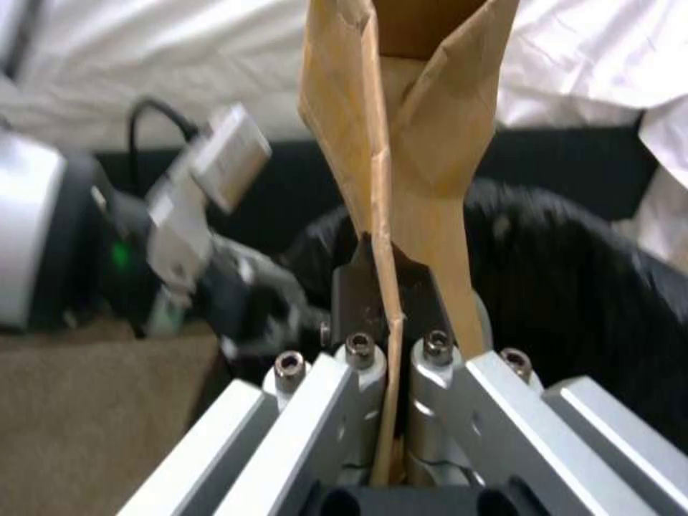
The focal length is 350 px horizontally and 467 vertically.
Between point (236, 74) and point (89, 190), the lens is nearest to point (89, 190).
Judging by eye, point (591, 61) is 487 millimetres from the camera.
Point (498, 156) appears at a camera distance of 593 millimetres.
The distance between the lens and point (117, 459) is 576 millimetres.
